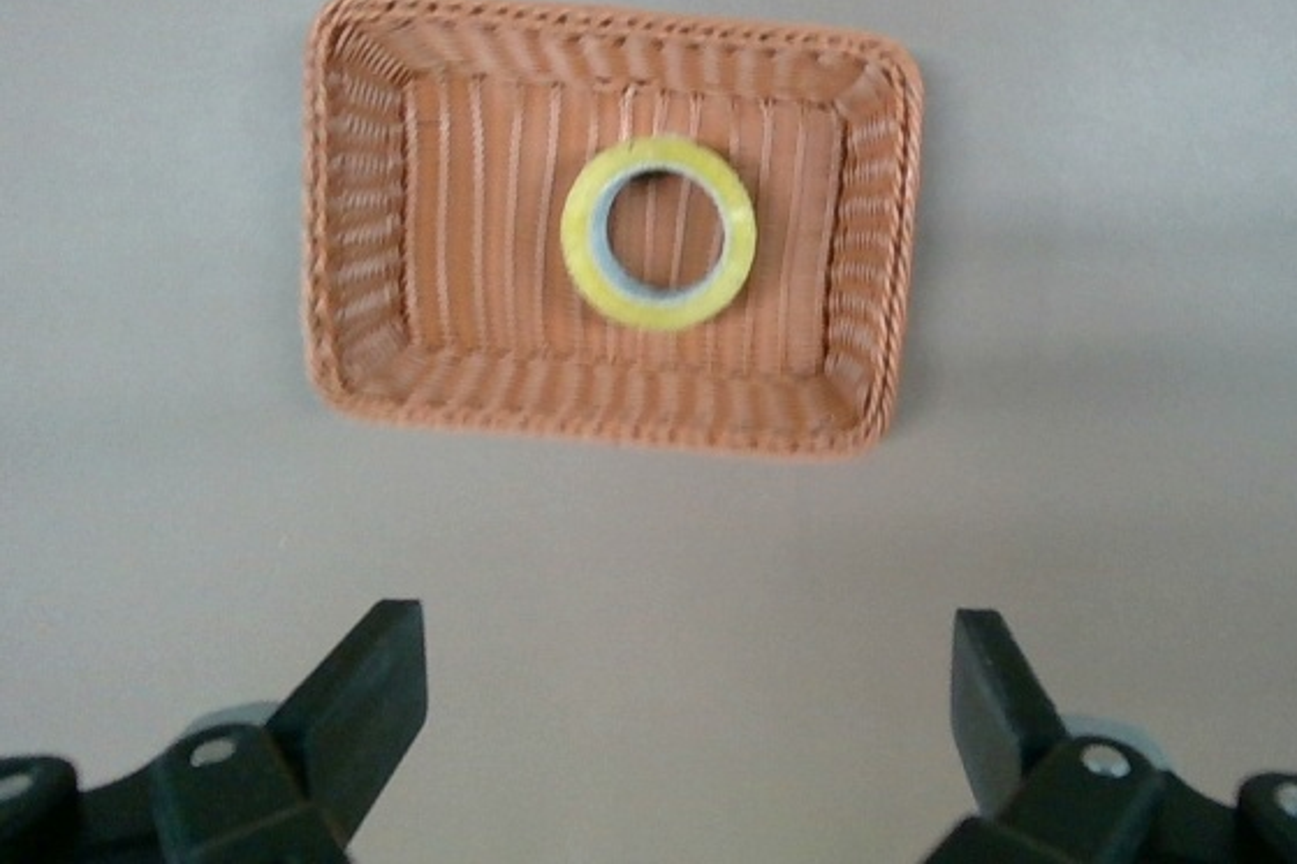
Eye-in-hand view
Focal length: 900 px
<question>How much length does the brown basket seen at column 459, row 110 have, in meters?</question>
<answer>0.341 m</answer>
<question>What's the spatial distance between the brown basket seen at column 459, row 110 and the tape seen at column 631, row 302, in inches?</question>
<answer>6.4 in</answer>
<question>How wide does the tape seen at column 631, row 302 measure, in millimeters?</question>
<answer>115 mm</answer>
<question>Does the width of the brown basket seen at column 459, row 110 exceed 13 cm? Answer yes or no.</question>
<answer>Yes</answer>
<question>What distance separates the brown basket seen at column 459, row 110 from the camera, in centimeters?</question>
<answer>55.4 cm</answer>
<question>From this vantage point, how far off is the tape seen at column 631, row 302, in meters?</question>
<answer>0.542 m</answer>
